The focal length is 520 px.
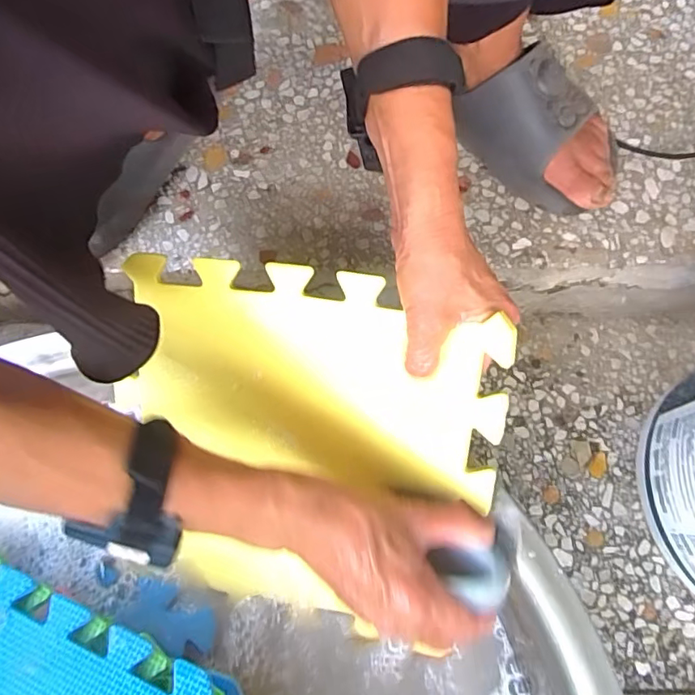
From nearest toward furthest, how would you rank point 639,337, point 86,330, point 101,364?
point 86,330, point 101,364, point 639,337

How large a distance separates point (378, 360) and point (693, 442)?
0.278 meters

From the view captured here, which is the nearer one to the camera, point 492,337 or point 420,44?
point 420,44

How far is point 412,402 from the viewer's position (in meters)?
0.353

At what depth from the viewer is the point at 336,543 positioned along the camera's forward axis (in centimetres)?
30.5

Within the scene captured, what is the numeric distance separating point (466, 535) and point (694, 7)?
0.606m

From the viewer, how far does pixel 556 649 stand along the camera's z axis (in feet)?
1.121

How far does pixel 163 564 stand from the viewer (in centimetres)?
33.2

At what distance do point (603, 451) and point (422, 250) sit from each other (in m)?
0.341

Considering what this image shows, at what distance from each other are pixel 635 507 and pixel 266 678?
367 millimetres

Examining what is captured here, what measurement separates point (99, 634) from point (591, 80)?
65.3 centimetres

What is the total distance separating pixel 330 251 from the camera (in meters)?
0.474

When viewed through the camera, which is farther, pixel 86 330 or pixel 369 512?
pixel 369 512

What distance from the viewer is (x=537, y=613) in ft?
1.148

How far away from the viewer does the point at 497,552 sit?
0.333m

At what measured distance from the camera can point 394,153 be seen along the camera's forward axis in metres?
0.307

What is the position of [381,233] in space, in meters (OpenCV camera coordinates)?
(0.031, -0.104, 0.479)

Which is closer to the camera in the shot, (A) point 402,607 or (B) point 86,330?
(B) point 86,330

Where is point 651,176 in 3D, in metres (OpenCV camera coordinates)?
(0.285, -0.160, 0.492)

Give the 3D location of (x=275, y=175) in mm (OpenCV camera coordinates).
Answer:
(-69, -165, 503)

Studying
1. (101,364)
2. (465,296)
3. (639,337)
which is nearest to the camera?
(101,364)

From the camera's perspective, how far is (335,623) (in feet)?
1.347

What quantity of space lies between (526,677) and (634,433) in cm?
26.1
